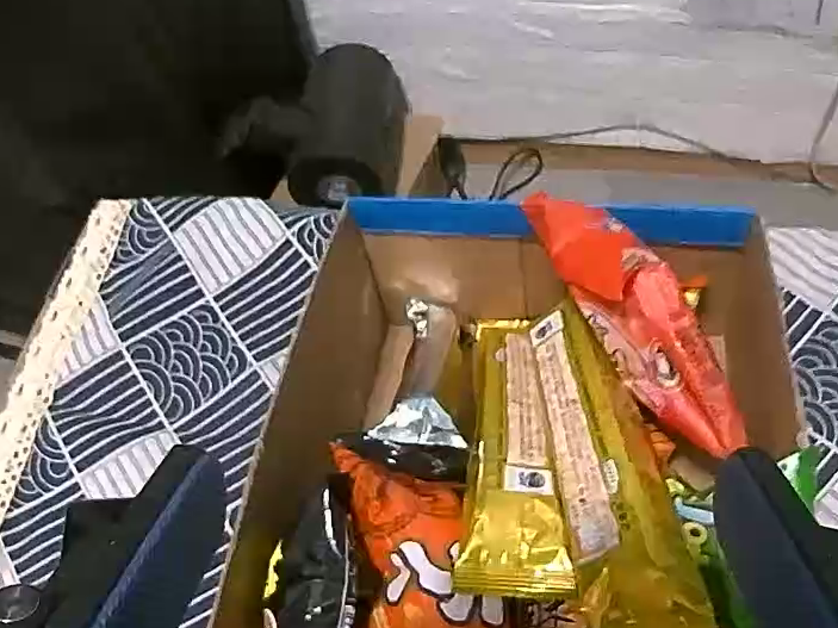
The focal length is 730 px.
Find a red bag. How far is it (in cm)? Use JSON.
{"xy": [650, 322], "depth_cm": 31.1}
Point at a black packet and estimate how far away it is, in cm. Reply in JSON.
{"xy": [308, 584], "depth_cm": 27.2}
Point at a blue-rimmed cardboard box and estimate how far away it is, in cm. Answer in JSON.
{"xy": [451, 216], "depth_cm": 39.5}
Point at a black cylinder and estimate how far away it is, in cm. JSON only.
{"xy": [349, 119], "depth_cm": 87.2}
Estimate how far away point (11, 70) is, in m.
0.47
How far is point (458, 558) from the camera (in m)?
0.25
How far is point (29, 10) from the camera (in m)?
0.47
